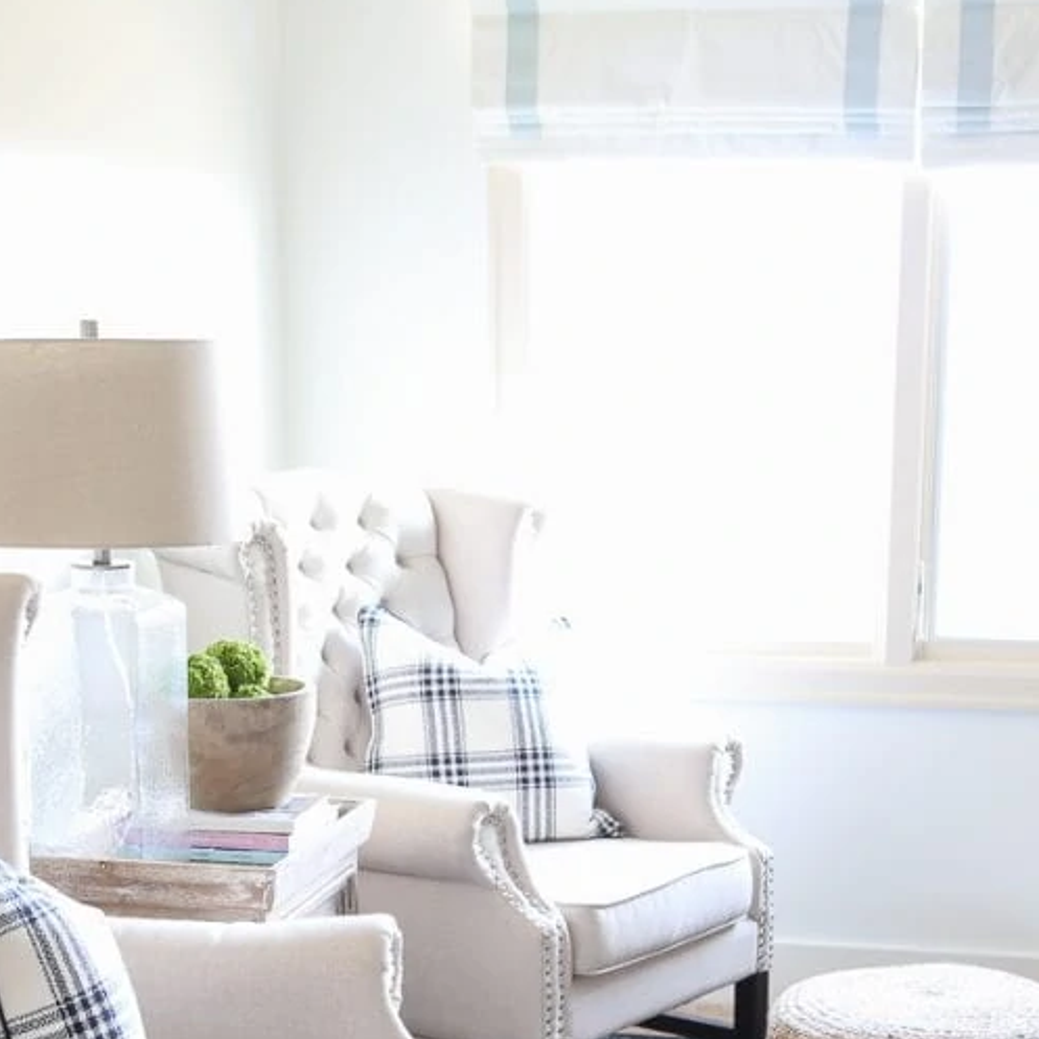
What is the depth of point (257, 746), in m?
3.195
